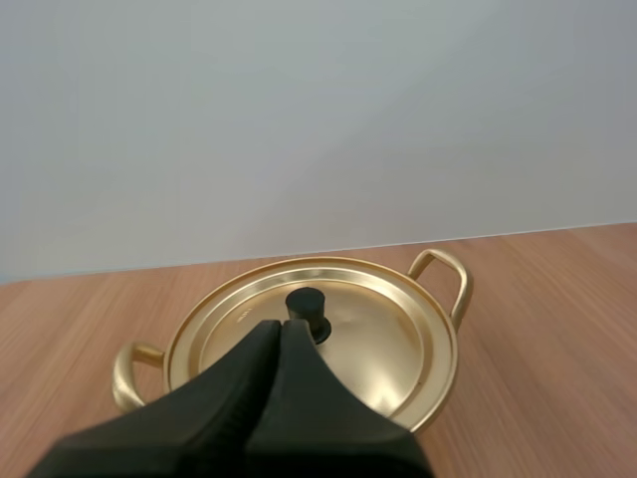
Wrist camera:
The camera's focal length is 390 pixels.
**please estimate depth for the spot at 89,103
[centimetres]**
34.5 centimetres

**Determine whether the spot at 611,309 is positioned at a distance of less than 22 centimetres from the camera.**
no

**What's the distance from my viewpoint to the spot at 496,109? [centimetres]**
38.3 centimetres

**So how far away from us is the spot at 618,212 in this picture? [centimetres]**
45.7 centimetres

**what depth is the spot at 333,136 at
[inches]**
15.0 inches

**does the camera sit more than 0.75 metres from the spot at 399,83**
no

